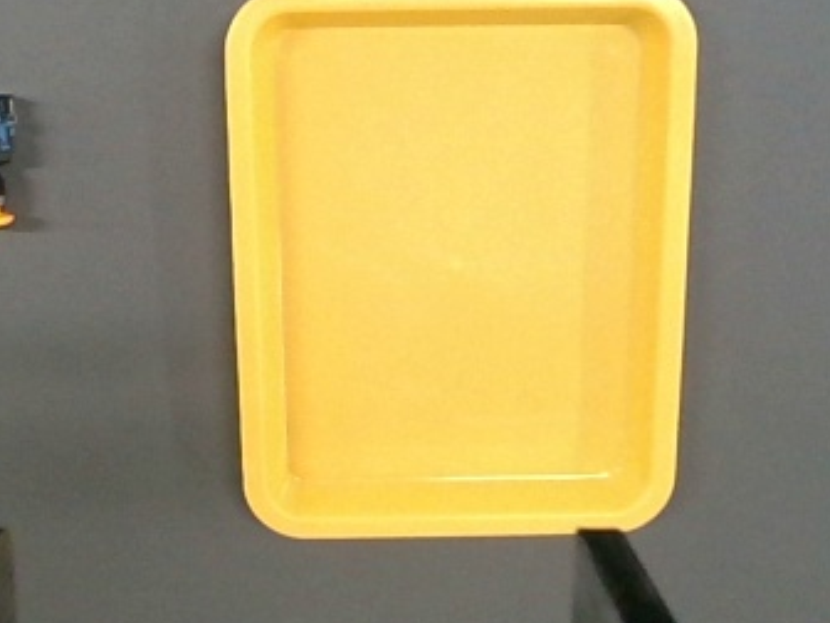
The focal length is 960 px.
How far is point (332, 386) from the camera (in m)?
0.606
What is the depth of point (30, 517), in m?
0.628
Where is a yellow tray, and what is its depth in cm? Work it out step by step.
Location: (465, 154)
Endpoints: (235, 259), (685, 259)
Span in pixels = 685 - 235 = 450 px
Actual span: about 26.5 cm
Distance from the camera = focal length * actual span / span in pixels = 960 * 26.5 / 450 = 56.5 cm
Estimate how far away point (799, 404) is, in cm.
60.6
